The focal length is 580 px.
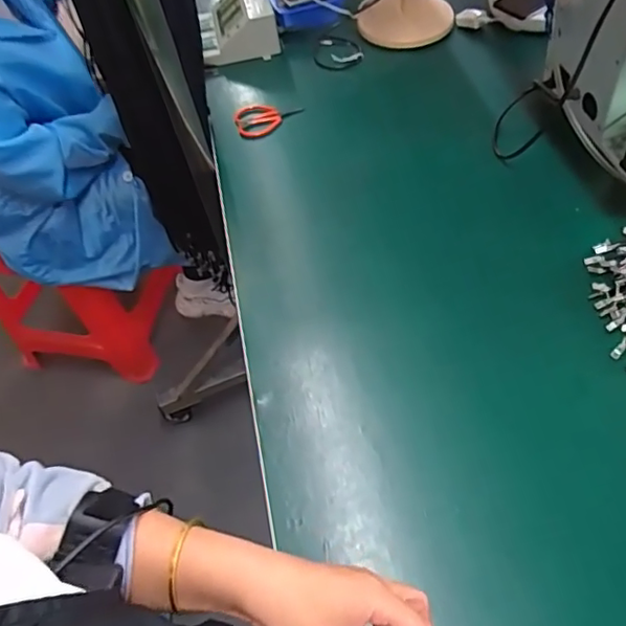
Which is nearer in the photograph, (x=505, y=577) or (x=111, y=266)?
(x=505, y=577)

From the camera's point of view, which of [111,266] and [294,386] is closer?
[294,386]

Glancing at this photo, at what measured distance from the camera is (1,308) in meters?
1.511

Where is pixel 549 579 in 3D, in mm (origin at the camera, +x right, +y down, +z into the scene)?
(233, 258, 588)

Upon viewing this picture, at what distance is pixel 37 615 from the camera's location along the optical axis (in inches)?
10.83

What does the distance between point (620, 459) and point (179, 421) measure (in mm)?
1116

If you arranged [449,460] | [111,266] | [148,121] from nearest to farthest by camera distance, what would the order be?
1. [449,460]
2. [148,121]
3. [111,266]

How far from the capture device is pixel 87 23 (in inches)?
35.90

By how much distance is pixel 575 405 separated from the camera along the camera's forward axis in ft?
2.167

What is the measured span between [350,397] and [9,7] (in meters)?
0.899

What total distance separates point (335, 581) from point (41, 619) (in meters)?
0.177

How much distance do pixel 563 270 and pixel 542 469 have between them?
0.255m

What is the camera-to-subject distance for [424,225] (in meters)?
0.843

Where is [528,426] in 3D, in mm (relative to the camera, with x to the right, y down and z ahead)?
(245, 127, 664)

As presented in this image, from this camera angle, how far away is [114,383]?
1668 mm

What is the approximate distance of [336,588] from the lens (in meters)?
0.385

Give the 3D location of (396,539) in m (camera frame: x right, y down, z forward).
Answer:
(0.086, 0.225, 0.610)

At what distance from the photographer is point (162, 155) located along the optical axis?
3.489ft

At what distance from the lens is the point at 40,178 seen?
1.008 meters

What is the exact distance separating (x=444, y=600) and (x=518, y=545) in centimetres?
9.4

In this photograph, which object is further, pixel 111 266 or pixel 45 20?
pixel 111 266

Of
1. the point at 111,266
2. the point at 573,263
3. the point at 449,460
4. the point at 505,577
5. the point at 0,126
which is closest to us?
the point at 505,577

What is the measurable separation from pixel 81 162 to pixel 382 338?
0.662 metres
